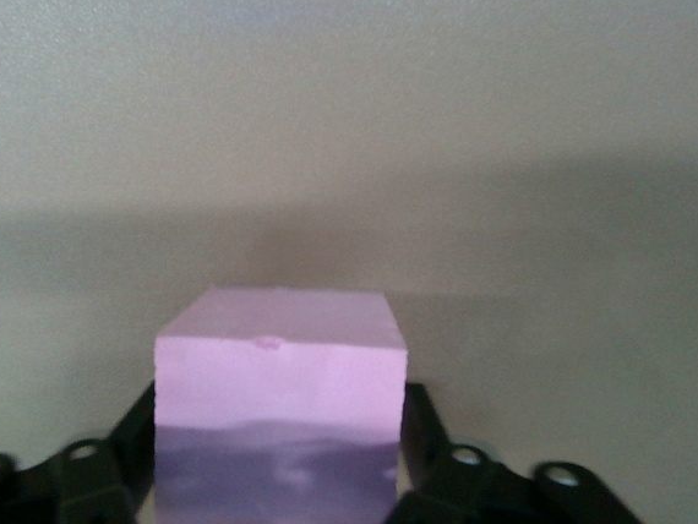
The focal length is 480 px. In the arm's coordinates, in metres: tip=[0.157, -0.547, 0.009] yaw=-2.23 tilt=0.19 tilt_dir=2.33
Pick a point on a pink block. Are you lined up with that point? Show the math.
Pink block: pixel (281, 382)
Spot straight below the gripper: (293, 381)
Error right in the image ≈ 0.004 m
Error up in the image ≈ 0.039 m
Image right, in the arm's axes = (cos(yaw), sin(yaw)) = (cos(-2.23), sin(-2.23)) = (-0.612, -0.790)
Image up, in the arm's axes = (-sin(yaw), cos(yaw)) = (0.790, -0.612)
Move = error right · image right + error up · image up = 0.004 · (-0.612, -0.790) + 0.039 · (0.790, -0.612) = (0.028, -0.027) m
Goal = tip + move = (0.157, -0.547) + (0.028, -0.027) = (0.185, -0.574) m
Distance to move = √(0.028² + (-0.027)²) = 0.039 m
Lined up (within 0.02 m)? 0.039 ≥ 0.02, so no
